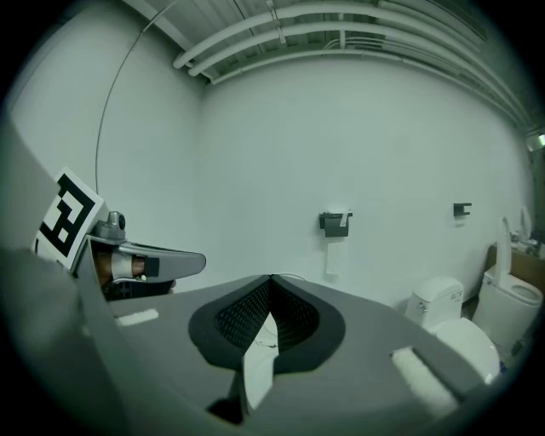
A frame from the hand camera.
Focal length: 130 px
Which of point x=294, y=252 and point x=209, y=122 is at the front, depth-wise? point x=294, y=252
Which of point x=357, y=261 and point x=180, y=243 is at the front, depth-wise? point x=357, y=261
Which of point x=186, y=134 and point x=155, y=186 is at the front, depth-wise? point x=155, y=186
What's the spatial distance between point x=209, y=122 and point x=180, y=243? Roughly is fine. 116 cm
